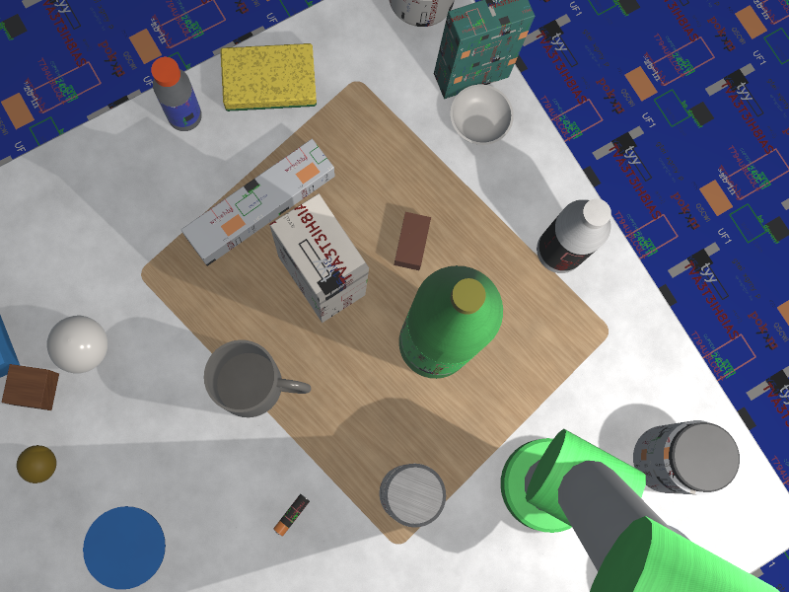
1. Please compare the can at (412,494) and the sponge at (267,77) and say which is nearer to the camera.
That would be the can.
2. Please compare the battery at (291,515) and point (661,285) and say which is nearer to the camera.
That would be the battery at (291,515).
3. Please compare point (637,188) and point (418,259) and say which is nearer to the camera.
That would be point (418,259).
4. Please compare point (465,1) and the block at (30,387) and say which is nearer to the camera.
That would be the block at (30,387).
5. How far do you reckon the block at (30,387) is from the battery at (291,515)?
roughly 32.9 centimeters
